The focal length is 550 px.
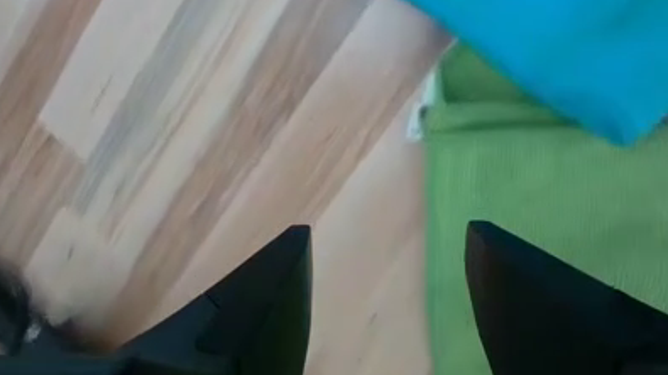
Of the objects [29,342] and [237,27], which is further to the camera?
[29,342]

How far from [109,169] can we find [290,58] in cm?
13.1

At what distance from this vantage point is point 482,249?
0.095 meters

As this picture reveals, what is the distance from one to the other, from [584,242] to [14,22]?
33.9 cm

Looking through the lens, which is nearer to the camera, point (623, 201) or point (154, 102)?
point (623, 201)

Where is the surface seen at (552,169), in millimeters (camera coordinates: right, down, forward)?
(94, -8, 236)

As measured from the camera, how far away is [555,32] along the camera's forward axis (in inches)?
9.07

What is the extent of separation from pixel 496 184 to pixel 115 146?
214 millimetres

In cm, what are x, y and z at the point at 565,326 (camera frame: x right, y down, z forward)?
(2.9, 1.7, 6.9)

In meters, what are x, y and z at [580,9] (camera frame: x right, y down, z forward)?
(0.105, -0.076, 0.227)

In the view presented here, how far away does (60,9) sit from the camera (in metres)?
0.315

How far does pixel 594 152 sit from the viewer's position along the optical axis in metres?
0.230

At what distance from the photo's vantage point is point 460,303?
259 mm

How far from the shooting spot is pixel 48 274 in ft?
1.143

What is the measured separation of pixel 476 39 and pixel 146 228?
211 mm

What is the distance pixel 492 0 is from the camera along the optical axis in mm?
237

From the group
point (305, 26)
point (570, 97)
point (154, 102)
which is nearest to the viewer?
point (570, 97)

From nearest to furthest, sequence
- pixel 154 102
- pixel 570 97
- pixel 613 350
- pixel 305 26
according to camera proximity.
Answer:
pixel 613 350 → pixel 570 97 → pixel 305 26 → pixel 154 102

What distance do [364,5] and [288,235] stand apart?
0.192 m

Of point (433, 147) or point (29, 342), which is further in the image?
point (29, 342)

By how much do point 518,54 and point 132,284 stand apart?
0.250m

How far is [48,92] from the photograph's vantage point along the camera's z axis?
326 mm

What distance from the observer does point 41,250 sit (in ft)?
1.139
